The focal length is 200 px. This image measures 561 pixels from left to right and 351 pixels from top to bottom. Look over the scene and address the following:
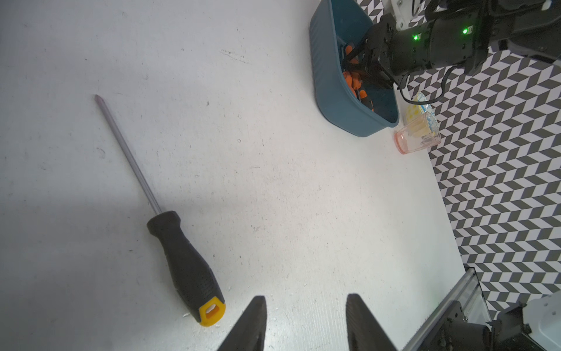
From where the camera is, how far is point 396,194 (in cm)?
42.2

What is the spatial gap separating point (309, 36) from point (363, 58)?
116 mm

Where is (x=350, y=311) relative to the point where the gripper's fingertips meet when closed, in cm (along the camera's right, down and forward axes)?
(2.3, -0.2, -1.5)

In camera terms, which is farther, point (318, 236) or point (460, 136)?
point (460, 136)

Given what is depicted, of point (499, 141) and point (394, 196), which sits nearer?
point (394, 196)

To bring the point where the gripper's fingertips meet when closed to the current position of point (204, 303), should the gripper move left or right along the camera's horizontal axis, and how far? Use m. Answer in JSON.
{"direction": "left", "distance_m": 0.065}

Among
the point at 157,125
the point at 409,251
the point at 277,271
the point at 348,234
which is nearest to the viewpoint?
the point at 157,125

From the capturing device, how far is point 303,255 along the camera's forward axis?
236 mm

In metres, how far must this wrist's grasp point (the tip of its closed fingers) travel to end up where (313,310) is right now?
0.155

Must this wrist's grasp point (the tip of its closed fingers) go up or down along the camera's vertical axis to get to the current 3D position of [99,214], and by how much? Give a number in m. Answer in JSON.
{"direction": "up", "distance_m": 0.030}

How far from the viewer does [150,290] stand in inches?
5.71

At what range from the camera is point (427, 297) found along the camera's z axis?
388mm

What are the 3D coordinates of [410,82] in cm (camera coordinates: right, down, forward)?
(42.0, -34.1, 70.0)

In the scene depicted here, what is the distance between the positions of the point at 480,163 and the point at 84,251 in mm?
818

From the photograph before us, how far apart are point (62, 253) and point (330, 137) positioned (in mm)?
317

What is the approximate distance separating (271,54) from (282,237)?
9.95 inches

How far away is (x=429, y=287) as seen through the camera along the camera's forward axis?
1.317 ft

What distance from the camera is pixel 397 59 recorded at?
1.001 feet

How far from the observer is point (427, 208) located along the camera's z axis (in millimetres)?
501

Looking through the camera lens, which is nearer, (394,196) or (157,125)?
(157,125)

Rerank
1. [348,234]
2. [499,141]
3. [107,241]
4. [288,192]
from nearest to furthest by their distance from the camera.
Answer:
[107,241] < [288,192] < [348,234] < [499,141]

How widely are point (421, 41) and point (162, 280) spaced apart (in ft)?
1.308

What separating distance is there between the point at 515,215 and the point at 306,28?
682mm

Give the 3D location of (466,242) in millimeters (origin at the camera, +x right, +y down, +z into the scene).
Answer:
(525, 166, 595)

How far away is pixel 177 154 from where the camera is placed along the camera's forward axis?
0.181 m

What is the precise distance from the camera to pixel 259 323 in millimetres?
77

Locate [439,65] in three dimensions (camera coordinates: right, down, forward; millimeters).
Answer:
(205, -156, 275)
